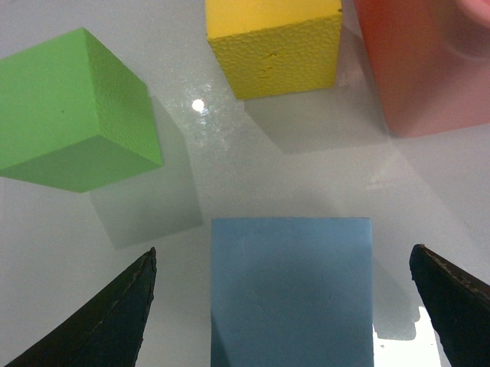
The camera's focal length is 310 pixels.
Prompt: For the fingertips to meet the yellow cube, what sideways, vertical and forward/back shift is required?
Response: The fingertips need to go 0 inches right, 2 inches up and 3 inches forward.

